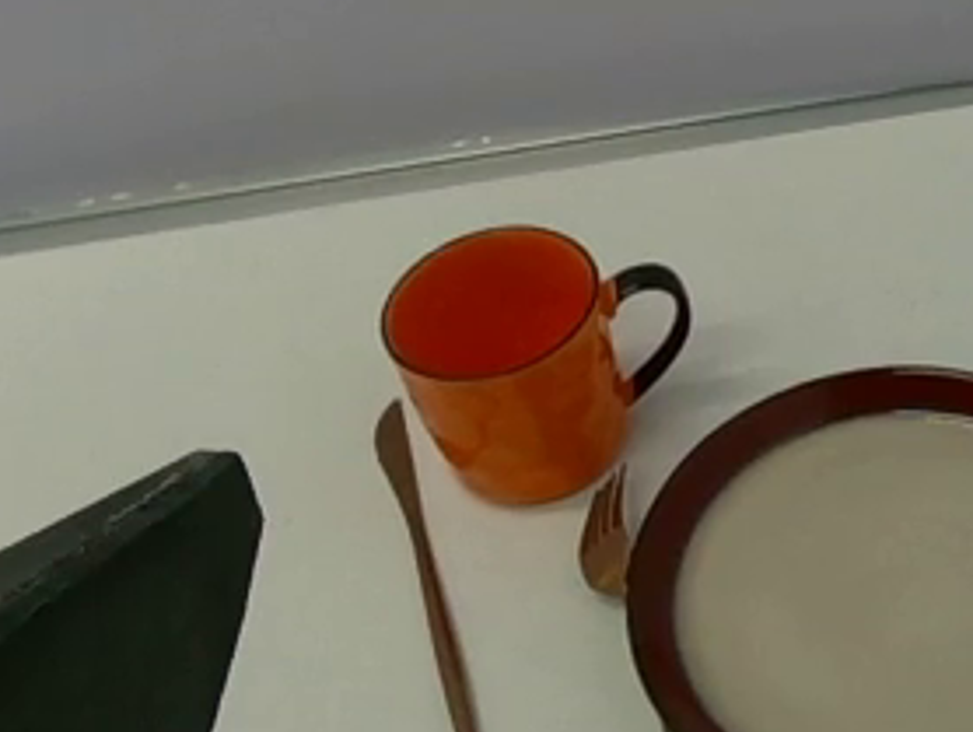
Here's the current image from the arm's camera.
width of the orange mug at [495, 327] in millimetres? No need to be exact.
109
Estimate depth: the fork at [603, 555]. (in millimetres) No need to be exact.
546
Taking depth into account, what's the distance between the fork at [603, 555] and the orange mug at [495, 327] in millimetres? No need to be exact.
110
